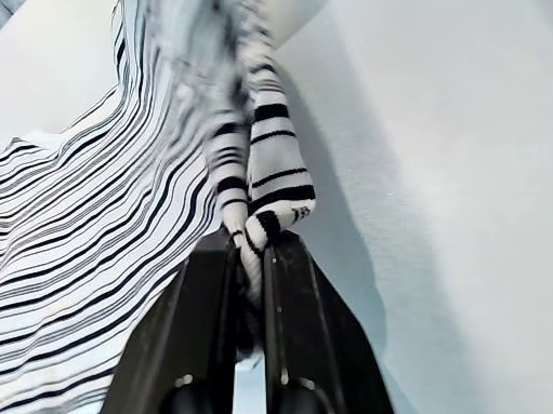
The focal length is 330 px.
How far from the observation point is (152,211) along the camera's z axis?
0.562ft

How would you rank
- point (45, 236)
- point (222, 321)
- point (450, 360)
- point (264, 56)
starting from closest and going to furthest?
1. point (222, 321)
2. point (450, 360)
3. point (264, 56)
4. point (45, 236)

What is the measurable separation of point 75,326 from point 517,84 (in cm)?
22.0

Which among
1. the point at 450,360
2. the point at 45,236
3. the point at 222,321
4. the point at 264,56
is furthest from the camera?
the point at 45,236

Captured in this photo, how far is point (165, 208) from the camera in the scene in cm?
16.6

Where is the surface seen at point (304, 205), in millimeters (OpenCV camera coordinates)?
(7, 0, 86)

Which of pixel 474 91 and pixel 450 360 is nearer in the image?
pixel 450 360

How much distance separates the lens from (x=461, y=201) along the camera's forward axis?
0.111 m

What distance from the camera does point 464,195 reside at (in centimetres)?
11.2

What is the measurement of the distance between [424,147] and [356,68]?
0.054 metres

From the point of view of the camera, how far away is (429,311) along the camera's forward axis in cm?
10.2

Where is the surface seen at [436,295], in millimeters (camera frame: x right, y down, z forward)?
(50, 28, 103)

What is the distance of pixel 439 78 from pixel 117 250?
173mm

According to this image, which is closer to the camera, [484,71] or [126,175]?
[484,71]

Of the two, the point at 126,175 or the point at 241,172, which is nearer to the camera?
the point at 241,172

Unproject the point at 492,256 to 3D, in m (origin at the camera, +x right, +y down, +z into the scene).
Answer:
(0.065, 0.015, 0.101)

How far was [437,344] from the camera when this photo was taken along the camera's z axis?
0.098m

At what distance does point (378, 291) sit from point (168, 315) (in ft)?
0.245

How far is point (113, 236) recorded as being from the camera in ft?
0.600

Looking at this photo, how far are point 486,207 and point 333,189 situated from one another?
0.167ft

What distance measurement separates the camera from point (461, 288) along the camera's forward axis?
0.101 meters

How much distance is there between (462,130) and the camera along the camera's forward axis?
121 mm

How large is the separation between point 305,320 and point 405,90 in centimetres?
11.4
